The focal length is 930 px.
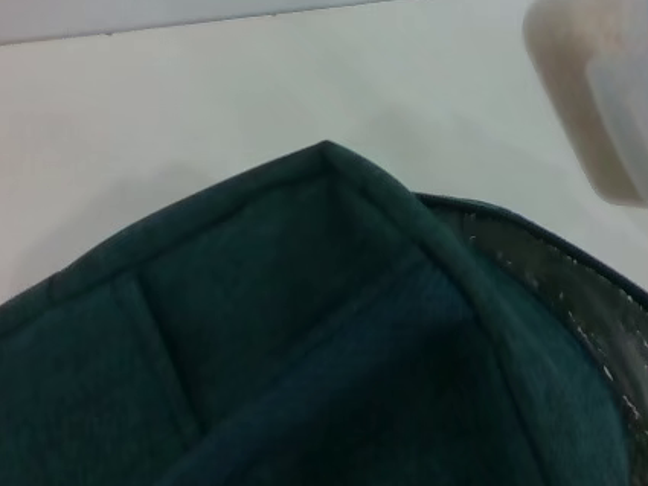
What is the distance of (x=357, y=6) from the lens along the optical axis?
67.8cm

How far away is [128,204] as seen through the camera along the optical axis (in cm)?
46.1

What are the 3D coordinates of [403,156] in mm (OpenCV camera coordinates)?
(51, -56, 598)

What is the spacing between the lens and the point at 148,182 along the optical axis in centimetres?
47.6

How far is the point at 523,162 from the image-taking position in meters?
0.665

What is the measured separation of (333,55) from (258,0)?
0.065 metres

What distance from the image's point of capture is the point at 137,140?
48.9 cm

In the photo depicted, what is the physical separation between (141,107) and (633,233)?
1.231ft

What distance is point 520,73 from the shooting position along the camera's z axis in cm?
74.4

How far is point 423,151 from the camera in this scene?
61.1cm

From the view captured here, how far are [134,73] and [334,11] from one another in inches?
7.62

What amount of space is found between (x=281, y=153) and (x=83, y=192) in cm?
13.2

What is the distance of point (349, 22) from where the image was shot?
2.170 ft

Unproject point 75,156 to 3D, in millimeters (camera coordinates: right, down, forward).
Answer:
(-123, -43, 463)

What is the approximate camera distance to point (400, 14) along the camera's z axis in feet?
2.309

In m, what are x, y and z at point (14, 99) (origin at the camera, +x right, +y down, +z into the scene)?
(-0.153, -0.071, 0.465)

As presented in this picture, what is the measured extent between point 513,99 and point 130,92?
32.5cm
